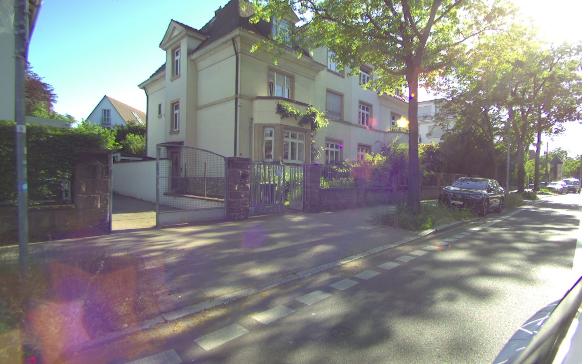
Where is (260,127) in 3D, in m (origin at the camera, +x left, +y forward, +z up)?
(1.36, 15.26, 2.50)

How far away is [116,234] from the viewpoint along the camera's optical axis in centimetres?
638

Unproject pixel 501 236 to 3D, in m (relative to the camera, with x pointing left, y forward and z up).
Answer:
(-5.75, 8.06, -1.50)

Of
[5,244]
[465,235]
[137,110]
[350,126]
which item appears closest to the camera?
[5,244]

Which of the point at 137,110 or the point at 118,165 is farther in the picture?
the point at 137,110

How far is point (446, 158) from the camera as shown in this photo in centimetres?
3010

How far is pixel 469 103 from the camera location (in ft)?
58.6

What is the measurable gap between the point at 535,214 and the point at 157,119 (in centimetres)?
2317

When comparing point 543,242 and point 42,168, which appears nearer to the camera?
point 42,168

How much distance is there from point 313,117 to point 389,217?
8.41 m

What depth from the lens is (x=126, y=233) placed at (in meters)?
6.49

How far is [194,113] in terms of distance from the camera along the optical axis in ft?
58.7

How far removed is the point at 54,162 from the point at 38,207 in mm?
854

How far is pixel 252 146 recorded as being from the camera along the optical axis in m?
15.6

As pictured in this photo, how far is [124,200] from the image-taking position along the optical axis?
12921 mm

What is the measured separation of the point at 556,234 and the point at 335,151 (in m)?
13.6

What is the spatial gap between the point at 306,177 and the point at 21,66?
358 inches

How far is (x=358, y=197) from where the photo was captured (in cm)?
1354

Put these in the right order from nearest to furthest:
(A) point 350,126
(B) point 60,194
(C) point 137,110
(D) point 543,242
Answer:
(B) point 60,194 → (D) point 543,242 → (A) point 350,126 → (C) point 137,110

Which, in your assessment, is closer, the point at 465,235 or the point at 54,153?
the point at 54,153

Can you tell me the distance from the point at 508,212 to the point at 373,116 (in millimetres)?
12204

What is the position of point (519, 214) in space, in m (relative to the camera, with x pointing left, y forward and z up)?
(-10.20, 13.23, -1.53)

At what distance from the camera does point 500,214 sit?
43.3ft
